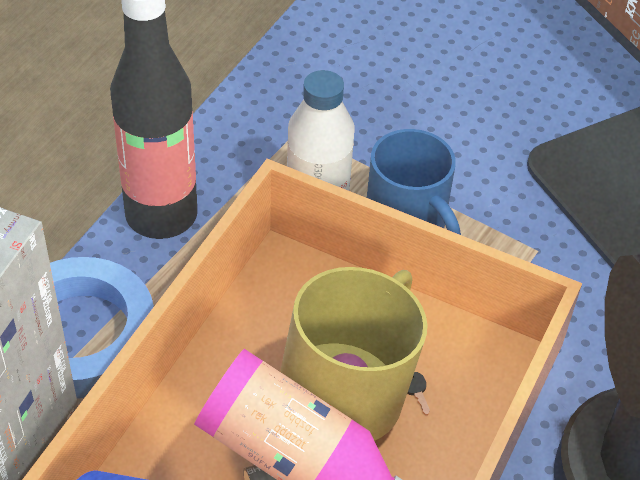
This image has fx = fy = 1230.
Seen from the camera, pixel <68, 455> lies at a depth of 31.6in.
Of the key at <419, 390> and pixel <31, 300>, the shallower in depth is pixel <31, 300>.
In camera coordinates, the mug at <362, 330> has a depth of 35.3in.
The Euclidean distance from the key at <419, 390> to the bottle at <153, 126> measures 10.9in.
